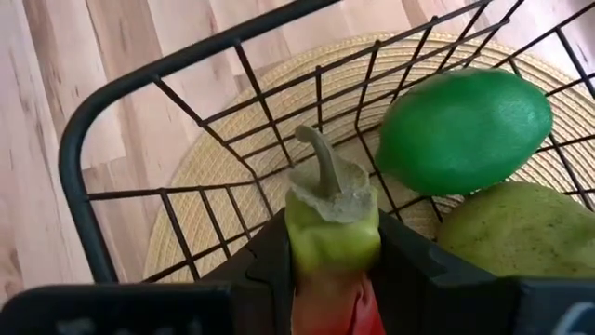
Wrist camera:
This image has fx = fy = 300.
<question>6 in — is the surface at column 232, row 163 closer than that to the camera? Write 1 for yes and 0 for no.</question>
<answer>0</answer>
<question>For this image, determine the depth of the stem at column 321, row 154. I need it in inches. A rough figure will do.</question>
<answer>4 in.</answer>
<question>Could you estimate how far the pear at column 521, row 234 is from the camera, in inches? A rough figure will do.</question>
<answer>6 in.</answer>
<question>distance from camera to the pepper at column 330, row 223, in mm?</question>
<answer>79 mm.</answer>
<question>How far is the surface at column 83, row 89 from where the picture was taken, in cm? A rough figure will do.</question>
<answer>21 cm.</answer>
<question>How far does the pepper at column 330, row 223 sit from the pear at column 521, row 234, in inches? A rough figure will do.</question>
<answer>5 in.</answer>
